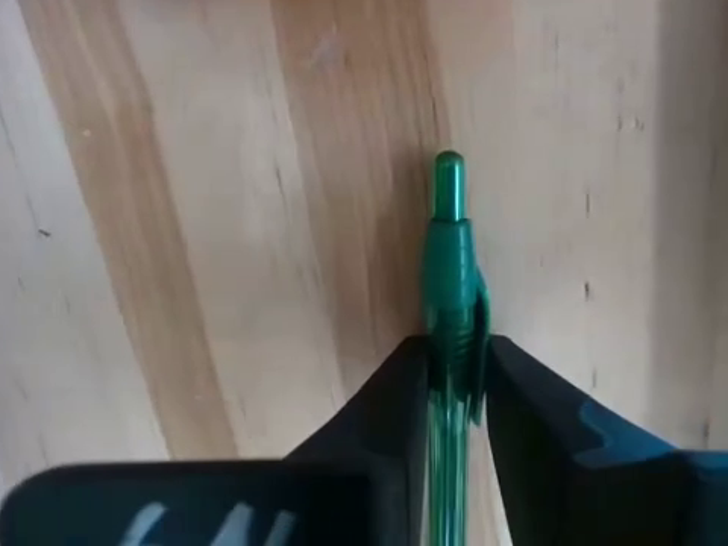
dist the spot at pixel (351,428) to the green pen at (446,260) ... 42 millimetres
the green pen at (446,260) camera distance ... 96 millimetres
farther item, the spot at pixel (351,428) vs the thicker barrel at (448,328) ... the thicker barrel at (448,328)
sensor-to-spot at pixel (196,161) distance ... 99 millimetres
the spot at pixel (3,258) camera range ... 107 millimetres
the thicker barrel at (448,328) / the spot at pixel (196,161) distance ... 60 millimetres
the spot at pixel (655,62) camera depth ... 89 millimetres
